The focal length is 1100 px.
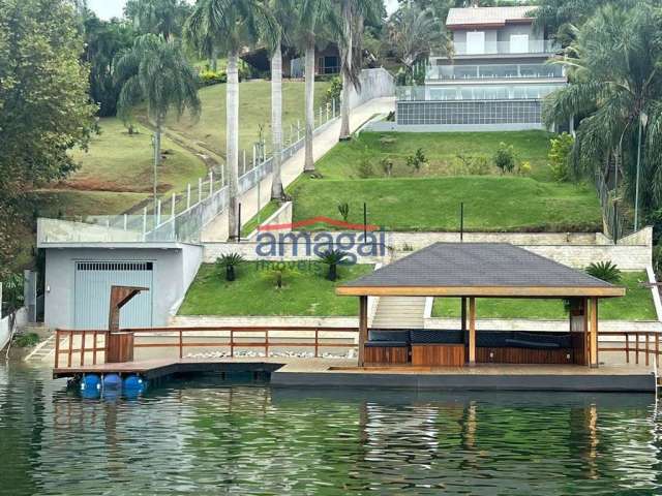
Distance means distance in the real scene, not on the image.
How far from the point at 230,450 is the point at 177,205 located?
106 feet

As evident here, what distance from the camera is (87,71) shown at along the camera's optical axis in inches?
2318

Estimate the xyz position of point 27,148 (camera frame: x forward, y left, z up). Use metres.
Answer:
(52.19, 14.42, 4.74)

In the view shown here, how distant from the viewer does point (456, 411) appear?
2719 centimetres

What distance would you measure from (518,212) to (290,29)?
648 inches

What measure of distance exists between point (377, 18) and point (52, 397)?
1859 inches

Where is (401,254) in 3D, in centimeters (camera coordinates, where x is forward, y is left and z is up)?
(5341, -344, -33)

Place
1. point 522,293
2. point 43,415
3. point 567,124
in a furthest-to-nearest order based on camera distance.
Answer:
point 567,124
point 522,293
point 43,415

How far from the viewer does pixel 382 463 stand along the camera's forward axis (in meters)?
20.1

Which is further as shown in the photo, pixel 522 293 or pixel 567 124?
pixel 567 124

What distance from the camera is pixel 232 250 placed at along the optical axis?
53.2 metres

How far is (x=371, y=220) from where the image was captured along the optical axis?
60031 millimetres

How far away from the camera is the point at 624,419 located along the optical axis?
2594 centimetres

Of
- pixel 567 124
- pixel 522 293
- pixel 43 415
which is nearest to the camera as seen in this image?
pixel 43 415

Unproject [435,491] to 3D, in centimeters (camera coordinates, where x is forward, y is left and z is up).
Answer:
(1766, -169, -392)

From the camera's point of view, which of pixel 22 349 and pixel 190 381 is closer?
pixel 190 381

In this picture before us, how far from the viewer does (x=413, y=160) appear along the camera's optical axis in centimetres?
7206

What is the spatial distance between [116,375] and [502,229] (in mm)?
29563

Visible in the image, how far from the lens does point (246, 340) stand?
4494 cm

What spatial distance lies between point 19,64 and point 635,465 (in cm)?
3946

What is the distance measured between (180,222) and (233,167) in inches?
246

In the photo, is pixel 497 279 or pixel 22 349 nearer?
pixel 497 279

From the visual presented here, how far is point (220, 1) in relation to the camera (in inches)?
2090
